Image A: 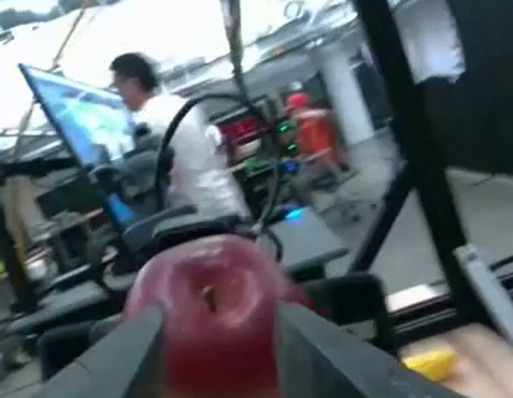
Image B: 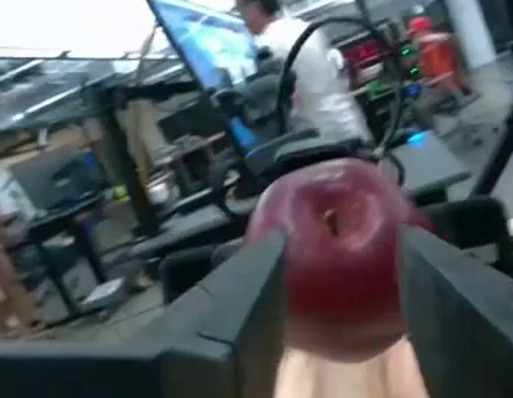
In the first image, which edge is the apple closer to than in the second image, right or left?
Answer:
left
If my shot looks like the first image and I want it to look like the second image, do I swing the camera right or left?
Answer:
left
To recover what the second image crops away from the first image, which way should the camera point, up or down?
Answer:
up
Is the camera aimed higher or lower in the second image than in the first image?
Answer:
lower
